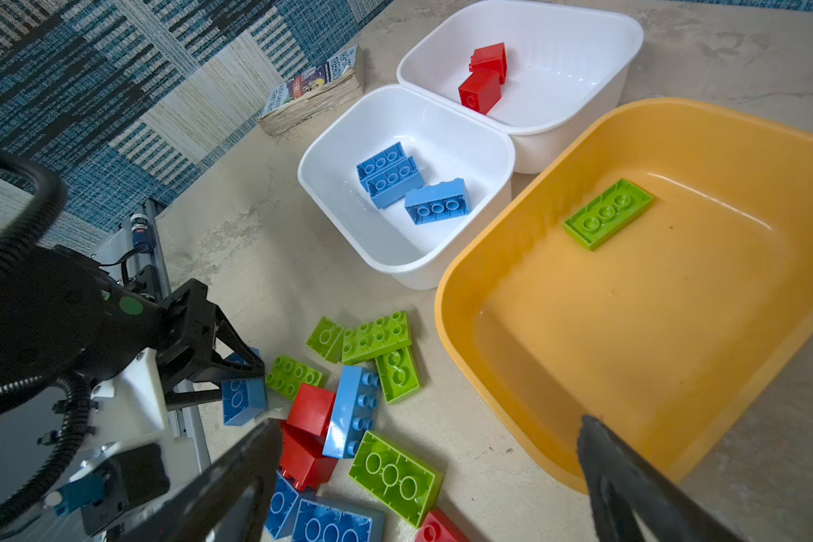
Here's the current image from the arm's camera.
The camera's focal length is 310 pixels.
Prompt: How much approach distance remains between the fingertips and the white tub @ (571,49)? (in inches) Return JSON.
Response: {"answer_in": 13.4}

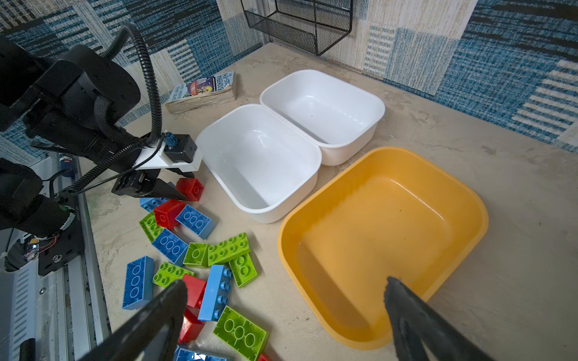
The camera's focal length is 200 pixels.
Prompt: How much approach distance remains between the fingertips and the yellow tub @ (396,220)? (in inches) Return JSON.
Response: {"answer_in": 7.5}

